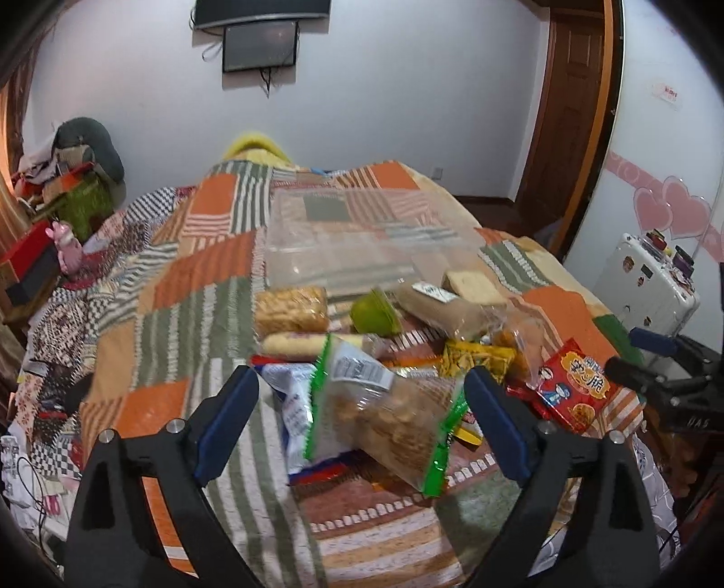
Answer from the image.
Looking at this photo, what's the depth of the surface at (x=450, y=70) (millimeters)? No need to be exact. Leave out the unit.
1310
Work out whether the surface at (x=387, y=358) or the surface at (x=418, y=373) is the more distant one.
surface at (x=387, y=358)
How far from the camera would you say the surface at (x=289, y=115) is (millimeters)? No need to be exact. Leave out the unit.
1290
How far is the surface at (x=169, y=138) from me, looking through this camera (millimeters)? No need to be exact. Leave out the unit.
1099
